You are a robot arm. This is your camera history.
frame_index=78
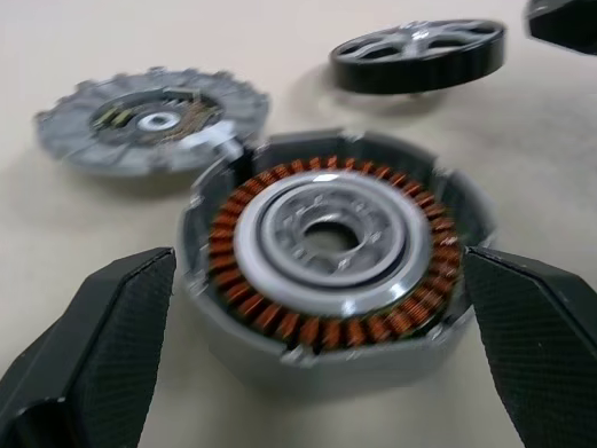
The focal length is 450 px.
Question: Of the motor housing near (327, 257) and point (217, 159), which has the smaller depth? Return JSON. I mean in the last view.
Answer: {"value": "motor housing near (327, 257)"}

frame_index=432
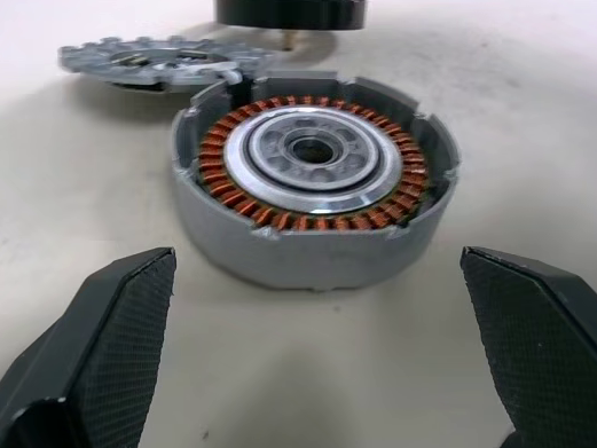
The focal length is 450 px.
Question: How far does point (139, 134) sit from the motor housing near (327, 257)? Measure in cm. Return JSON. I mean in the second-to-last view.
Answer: {"value_cm": 9.2}

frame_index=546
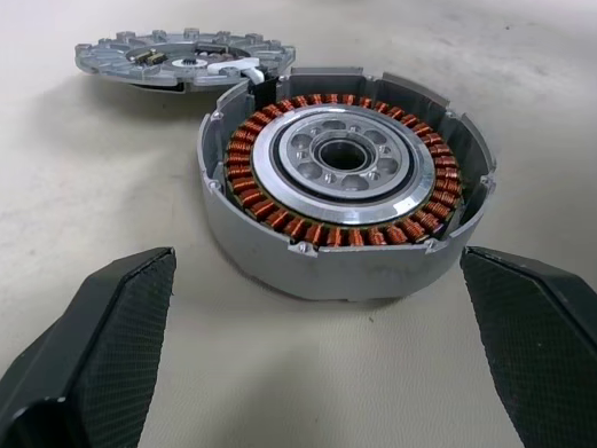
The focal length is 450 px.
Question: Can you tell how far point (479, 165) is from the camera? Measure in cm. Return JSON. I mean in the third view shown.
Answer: {"value_cm": 14.4}

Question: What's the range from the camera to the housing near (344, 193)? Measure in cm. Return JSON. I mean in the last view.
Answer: {"value_cm": 13.0}

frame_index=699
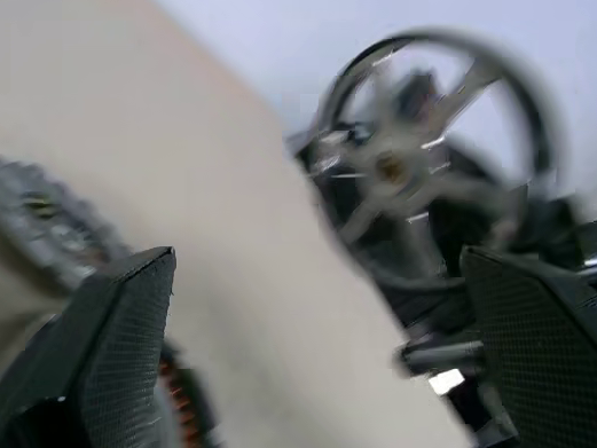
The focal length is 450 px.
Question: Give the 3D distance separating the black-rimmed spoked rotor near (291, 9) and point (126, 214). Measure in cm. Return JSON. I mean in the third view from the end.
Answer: {"value_cm": 12.8}

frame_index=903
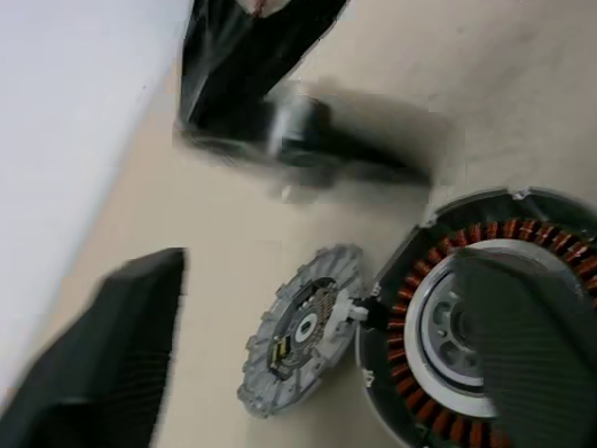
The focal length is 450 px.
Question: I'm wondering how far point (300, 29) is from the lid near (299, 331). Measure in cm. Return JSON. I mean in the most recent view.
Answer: {"value_cm": 13.6}

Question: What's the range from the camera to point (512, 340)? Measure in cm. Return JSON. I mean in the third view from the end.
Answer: {"value_cm": 8.3}

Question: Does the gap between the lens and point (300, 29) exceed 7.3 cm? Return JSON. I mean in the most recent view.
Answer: {"value": true}

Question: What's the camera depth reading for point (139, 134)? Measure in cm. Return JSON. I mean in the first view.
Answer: {"value_cm": 17.0}

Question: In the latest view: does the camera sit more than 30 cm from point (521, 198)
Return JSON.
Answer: {"value": false}

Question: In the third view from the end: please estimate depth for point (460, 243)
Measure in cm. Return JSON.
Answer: {"value_cm": 12.4}

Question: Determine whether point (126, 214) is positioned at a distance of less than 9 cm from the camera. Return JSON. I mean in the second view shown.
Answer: {"value": false}

